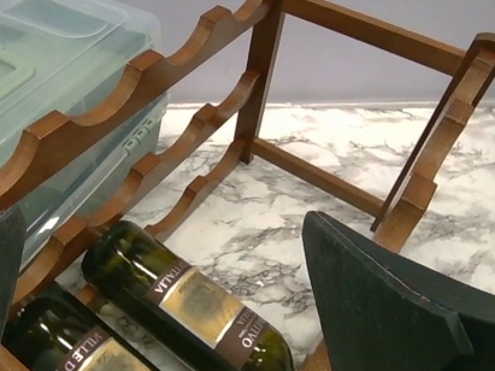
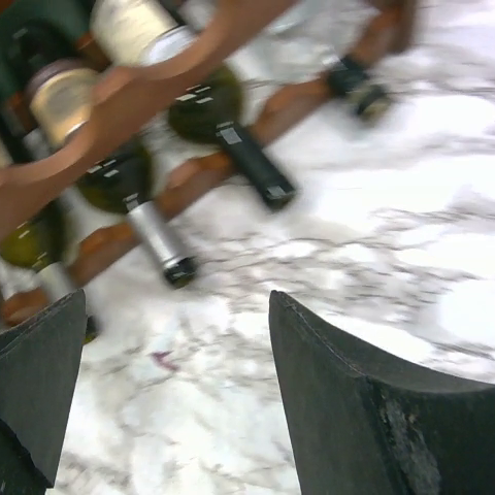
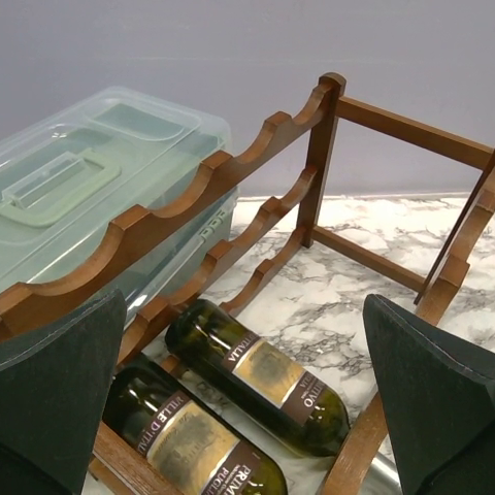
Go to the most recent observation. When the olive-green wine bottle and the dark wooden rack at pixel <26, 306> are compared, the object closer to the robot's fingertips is the dark wooden rack.
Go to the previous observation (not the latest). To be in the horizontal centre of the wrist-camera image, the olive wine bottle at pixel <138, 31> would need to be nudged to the right.
